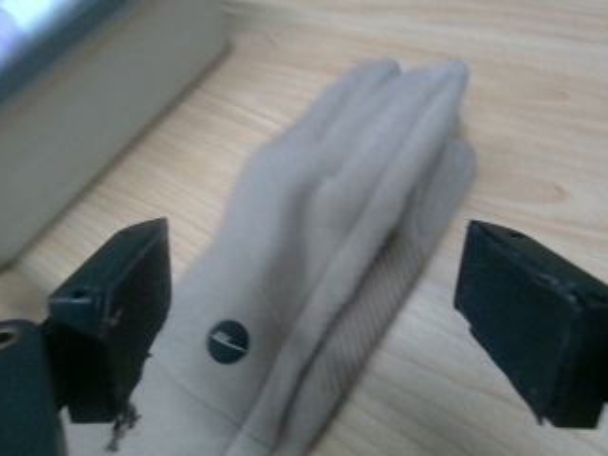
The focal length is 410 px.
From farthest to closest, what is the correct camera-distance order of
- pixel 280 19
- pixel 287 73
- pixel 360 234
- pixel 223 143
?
1. pixel 280 19
2. pixel 287 73
3. pixel 223 143
4. pixel 360 234

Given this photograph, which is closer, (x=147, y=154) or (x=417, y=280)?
(x=417, y=280)

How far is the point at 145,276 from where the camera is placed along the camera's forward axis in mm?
82

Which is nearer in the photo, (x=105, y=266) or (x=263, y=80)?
(x=105, y=266)

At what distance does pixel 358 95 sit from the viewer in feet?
0.71

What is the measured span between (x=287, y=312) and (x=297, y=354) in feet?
0.05

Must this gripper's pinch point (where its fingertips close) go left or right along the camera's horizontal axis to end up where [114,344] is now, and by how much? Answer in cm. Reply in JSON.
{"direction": "left", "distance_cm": 3.2}

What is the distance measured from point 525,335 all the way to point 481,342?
0.01 m

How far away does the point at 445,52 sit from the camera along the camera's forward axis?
0.26 metres

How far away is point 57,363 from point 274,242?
110mm

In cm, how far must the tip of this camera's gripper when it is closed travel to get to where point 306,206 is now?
6.9

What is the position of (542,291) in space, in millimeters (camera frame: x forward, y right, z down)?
(73, 40, 11)

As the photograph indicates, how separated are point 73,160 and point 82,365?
0.21 meters

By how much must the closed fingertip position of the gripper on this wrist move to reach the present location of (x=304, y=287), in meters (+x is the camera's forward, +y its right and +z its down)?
(0.057, 0.000, 0.018)

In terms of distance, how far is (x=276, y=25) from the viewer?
320 mm

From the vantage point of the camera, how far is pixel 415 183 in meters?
0.18

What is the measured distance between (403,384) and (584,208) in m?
0.11

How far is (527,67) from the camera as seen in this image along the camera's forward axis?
0.24m

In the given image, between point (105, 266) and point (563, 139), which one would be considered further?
point (563, 139)

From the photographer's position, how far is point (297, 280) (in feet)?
0.55

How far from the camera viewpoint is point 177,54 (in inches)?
10.51

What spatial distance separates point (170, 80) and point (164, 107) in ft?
0.06

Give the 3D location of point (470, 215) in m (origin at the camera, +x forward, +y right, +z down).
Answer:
(0.194, 0.075, -0.006)

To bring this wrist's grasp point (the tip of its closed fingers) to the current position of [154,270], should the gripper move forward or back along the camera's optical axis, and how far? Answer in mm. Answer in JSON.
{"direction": "back", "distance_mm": 25}

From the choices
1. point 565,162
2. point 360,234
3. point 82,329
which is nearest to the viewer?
point 82,329

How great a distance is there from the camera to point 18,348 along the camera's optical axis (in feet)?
0.19

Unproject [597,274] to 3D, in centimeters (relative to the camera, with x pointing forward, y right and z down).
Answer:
(16.8, 11.4, 1.8)
